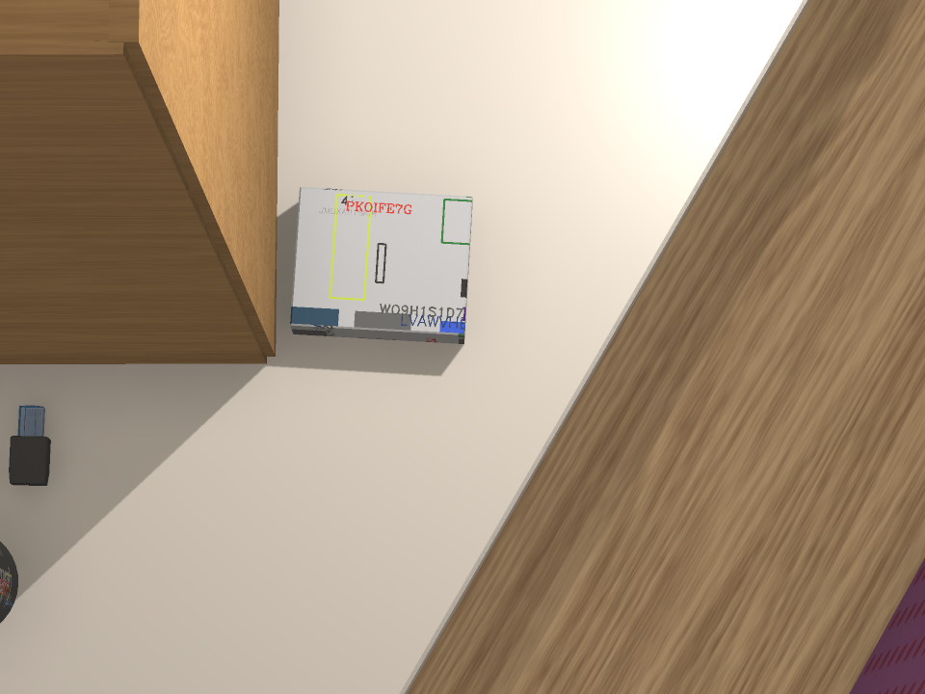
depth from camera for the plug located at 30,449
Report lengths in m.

1.3

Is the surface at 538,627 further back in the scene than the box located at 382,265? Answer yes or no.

Yes

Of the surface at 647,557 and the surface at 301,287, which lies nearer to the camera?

surface at 301,287

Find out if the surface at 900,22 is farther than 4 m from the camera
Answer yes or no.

No

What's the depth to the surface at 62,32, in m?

0.8

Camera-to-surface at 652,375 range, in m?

2.1

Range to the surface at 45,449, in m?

1.3

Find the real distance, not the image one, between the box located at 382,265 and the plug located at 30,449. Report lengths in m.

0.2

